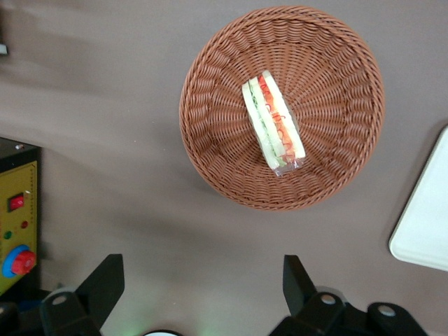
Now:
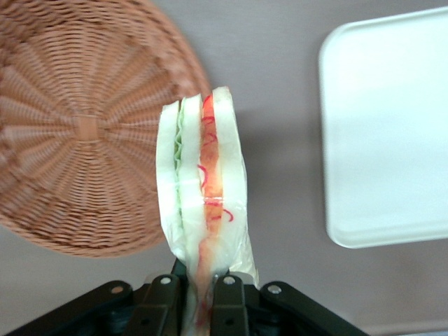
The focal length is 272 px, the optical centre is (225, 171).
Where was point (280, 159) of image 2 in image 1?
[382, 183]
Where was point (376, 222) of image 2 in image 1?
[421, 248]
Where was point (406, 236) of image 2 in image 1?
[435, 264]
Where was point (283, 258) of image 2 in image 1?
[348, 250]
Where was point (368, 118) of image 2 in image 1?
out of view
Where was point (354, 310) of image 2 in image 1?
hidden
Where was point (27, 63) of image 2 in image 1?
[260, 57]
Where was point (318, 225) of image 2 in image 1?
[383, 236]
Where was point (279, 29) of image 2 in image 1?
[426, 103]
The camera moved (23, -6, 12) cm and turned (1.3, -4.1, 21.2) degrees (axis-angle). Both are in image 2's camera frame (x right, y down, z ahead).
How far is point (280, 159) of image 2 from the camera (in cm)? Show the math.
In image 1: (382, 183)
Lens distortion: small
With the camera's turn undone = (382, 183) rotated by (-1.3, 4.1, -21.2) degrees = (403, 126)
Shift in x = 403 - 280 = 123 px
Pixels from centre = 403 - 225 = 178 px
Depth = (focal length × move right - pixels from centre × move ahead) / shift = (272 × 23 - 178 × 12) / 123 = (6256 - 2136) / 123 = 4120 / 123 = 33.5 cm
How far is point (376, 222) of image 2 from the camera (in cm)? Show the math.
In image 1: (421, 248)
Lens distortion: small
With the camera's turn undone = (421, 248) rotated by (-1.3, 4.1, -21.2) degrees = (470, 174)
Shift in x = 470 - 376 = 94 px
Pixels from centre = 470 - 225 = 245 px
Depth = (focal length × move right - pixels from centre × move ahead) / shift = (272 × 23 - 245 × 12) / 94 = (6256 - 2940) / 94 = 3316 / 94 = 35.3 cm
